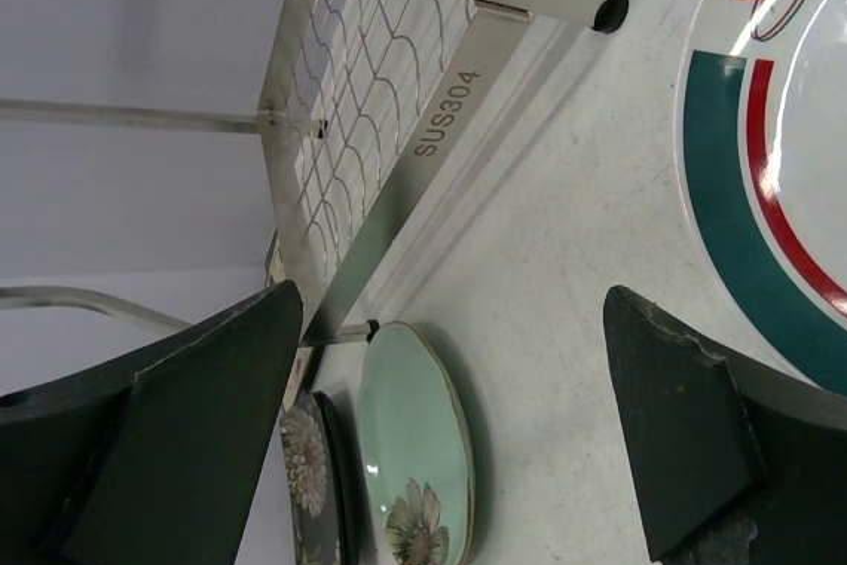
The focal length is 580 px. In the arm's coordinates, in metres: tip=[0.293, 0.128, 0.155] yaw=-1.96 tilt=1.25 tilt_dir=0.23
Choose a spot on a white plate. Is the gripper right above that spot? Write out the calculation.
White plate: at (813, 127)
Going straight down, the gripper lands at: (741, 284)
Offset right in the picture ≈ 0.017 m
Offset up in the picture ≈ 0.056 m
Picture right, in the arm's axes = (cos(yaw), sin(yaw)) = (cos(-1.96), sin(-1.96)) = (-0.379, -0.925)
Picture up, in the arm's axes = (-sin(yaw), cos(yaw)) = (0.925, -0.379)
Move = offset right · picture right + offset up · picture up = 0.017 · (-0.379, -0.925) + 0.056 · (0.925, -0.379) = (0.045, -0.037) m
New position = tip + move = (0.293, 0.128) + (0.045, -0.037) = (0.338, 0.091) m
Length of the move = √(0.045² + (-0.037)²) = 0.058 m
Lined up (within 0.02 m)? 0.058 ≥ 0.02, so no
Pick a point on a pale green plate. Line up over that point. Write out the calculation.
Pale green plate: at (410, 421)
Going straight down, the gripper lands at: (741, 284)
Offset right in the picture ≈ -0.310 m
Offset up in the picture ≈ -0.137 m
Picture right, in the arm's axes = (cos(yaw), sin(yaw)) = (cos(-1.96), sin(-1.96)) = (-0.379, -0.925)
Picture up, in the arm's axes = (-sin(yaw), cos(yaw)) = (0.925, -0.379)
Move = offset right · picture right + offset up · picture up = -0.310 · (-0.379, -0.925) + (-0.137) · (0.925, -0.379) = (-0.009, 0.339) m
New position = tip + move = (0.293, 0.128) + (-0.009, 0.339) = (0.284, 0.467) m
Length of the move = √((-0.009)² + 0.339²) = 0.339 m
Lined up already (within 0.02 m)? 0.339 ≥ 0.02, so no
